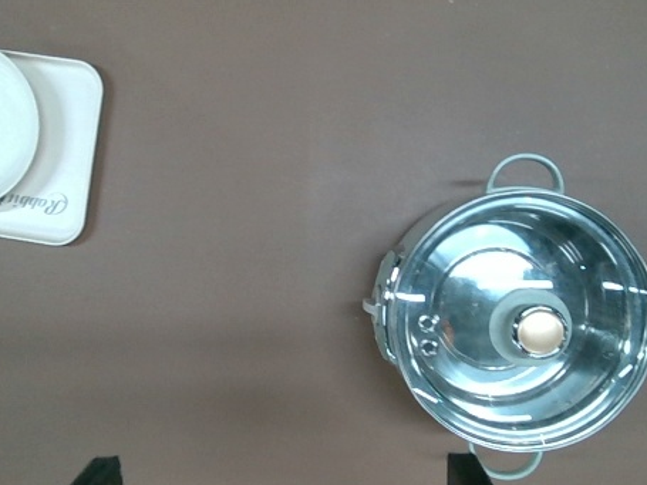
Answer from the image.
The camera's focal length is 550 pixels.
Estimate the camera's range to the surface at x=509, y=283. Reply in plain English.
The picture puts the surface at x=509, y=283 at a depth of 61.1 centimeters.
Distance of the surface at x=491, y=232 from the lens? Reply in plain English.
The surface at x=491, y=232 has a depth from the camera of 60.3 centimeters.
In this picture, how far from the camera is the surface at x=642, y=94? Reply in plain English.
From the viewpoint of this photo, the surface at x=642, y=94 is 62.3 centimeters away.
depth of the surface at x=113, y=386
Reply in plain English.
Measured from the camera, the surface at x=113, y=386 is 65.9 centimeters away.
